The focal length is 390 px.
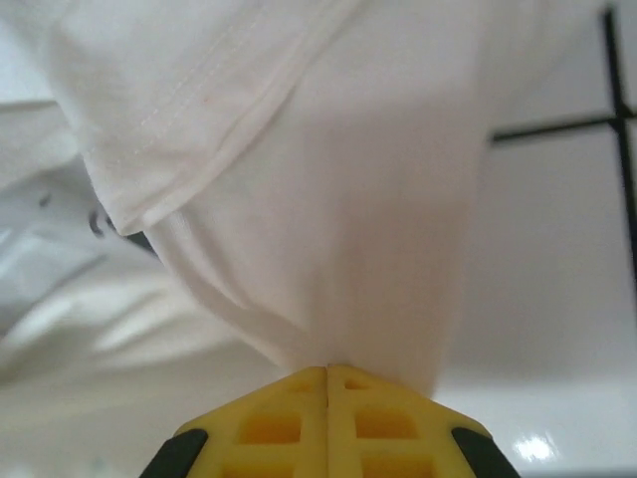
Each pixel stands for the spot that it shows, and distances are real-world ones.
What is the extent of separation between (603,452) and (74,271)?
16.8 cm

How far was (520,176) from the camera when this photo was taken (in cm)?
11.0

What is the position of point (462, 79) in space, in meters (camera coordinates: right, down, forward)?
(0.040, -0.046, 0.109)

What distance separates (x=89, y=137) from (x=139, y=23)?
3.9 cm

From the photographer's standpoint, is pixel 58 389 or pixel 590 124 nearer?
pixel 590 124

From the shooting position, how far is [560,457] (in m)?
0.11

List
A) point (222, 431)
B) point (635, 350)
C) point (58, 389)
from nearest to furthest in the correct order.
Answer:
1. point (222, 431)
2. point (635, 350)
3. point (58, 389)

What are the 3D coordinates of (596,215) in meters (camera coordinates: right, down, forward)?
(0.077, -0.008, 0.107)

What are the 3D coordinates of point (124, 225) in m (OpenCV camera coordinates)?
(-0.058, -0.005, 0.116)

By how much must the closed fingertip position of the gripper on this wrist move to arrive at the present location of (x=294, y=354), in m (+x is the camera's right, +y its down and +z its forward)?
(-0.009, -0.002, 0.020)

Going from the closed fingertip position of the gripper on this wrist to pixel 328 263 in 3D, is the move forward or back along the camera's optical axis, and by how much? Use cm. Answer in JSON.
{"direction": "forward", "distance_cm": 2.1}

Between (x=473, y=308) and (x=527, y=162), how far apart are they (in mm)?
44

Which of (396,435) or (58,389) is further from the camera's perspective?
(58,389)

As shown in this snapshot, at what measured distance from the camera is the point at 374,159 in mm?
113

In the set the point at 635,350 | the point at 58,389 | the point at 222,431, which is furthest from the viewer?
the point at 58,389

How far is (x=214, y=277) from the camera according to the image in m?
0.12

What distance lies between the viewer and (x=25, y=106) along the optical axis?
0.417ft

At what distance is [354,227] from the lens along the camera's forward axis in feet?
0.37

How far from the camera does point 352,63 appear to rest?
0.11m

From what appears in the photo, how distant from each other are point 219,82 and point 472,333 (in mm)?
104

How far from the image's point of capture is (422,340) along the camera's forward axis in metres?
0.11

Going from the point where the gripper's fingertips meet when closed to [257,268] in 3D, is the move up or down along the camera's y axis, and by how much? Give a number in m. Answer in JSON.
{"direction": "up", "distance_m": 0.027}

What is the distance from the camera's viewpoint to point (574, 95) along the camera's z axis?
0.11m

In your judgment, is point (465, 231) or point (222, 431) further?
point (465, 231)

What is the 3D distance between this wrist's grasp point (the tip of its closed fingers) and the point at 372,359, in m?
0.02

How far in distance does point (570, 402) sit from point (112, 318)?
13.9cm
